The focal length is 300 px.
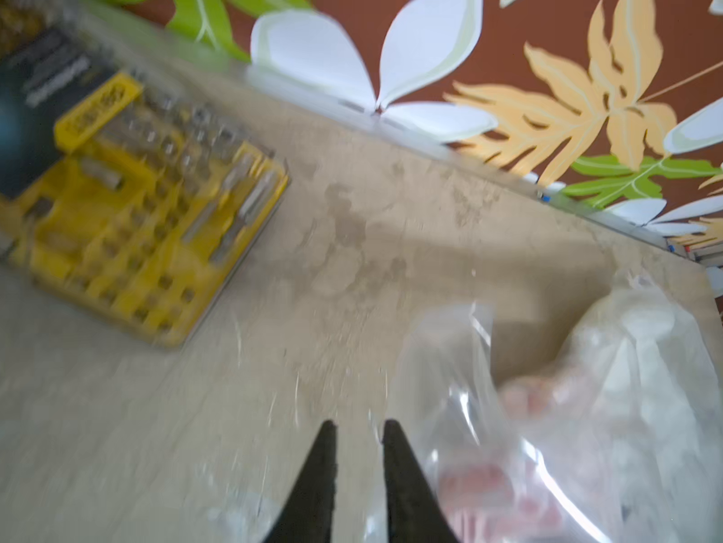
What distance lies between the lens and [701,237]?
0.54 meters

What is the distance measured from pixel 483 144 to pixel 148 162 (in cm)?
30.3

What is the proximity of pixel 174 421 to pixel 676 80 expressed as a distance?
1.401 feet

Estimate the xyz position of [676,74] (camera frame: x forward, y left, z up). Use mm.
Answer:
(241, -255, 149)

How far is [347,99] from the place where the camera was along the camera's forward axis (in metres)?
0.27

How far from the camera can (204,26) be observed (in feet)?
0.70

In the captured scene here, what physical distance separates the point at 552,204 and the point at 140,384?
0.43 m

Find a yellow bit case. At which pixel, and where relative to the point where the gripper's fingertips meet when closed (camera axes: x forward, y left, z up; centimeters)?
(121, 225), offset (3.8, 10.6, 6.8)

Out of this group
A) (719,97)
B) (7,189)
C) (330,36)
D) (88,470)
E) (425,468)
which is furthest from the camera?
(719,97)

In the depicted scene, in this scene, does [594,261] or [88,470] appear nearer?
[88,470]

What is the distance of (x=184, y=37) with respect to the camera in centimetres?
21.6

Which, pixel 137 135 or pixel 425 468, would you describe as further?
pixel 425 468

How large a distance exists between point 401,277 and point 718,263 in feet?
2.42

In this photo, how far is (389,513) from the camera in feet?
0.25

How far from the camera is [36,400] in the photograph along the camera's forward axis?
13.3 cm

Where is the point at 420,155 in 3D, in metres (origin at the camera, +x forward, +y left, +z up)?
(0.277, -0.054, 0.099)

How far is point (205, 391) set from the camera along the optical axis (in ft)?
0.53

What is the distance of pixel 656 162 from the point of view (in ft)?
1.13
